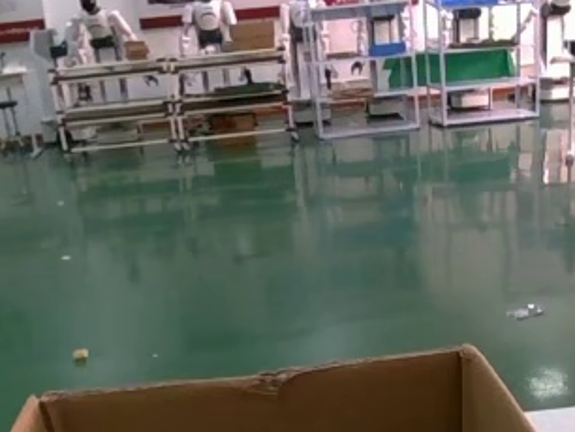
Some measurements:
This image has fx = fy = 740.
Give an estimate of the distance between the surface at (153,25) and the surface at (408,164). 311 centimeters
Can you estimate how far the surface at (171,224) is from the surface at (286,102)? 231 centimeters
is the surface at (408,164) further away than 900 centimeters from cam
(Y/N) N
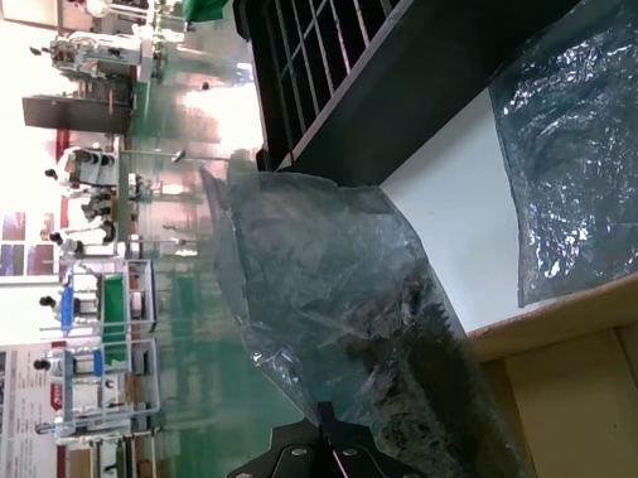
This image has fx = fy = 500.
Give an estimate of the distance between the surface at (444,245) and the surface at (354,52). 23 centimeters
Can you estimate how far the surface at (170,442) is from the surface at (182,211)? 262 centimeters
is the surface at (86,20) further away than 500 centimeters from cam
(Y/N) Y
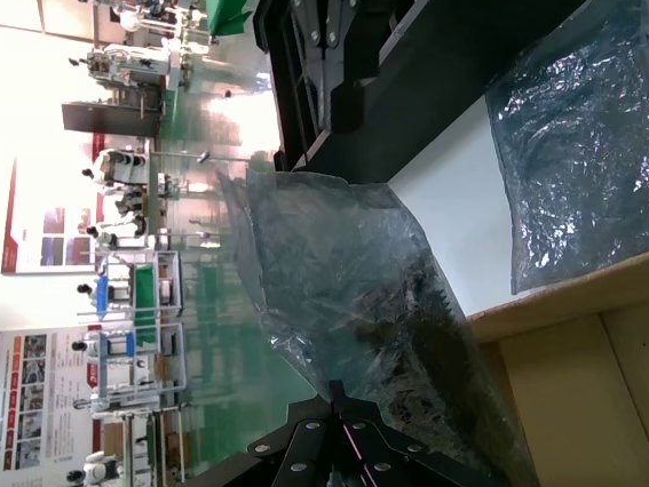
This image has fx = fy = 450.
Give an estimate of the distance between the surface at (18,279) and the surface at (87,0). 409 centimeters
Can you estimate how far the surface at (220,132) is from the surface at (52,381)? 447 centimeters
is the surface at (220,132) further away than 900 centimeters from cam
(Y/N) N
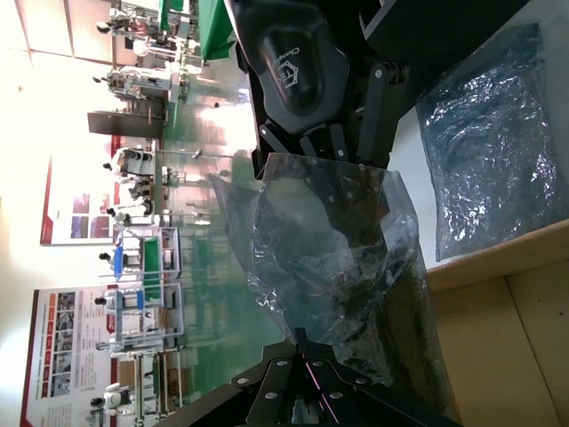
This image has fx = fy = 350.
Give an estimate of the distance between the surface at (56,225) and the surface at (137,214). 176 centimeters
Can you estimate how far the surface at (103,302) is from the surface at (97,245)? 120 centimeters
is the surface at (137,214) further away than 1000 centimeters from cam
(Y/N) N
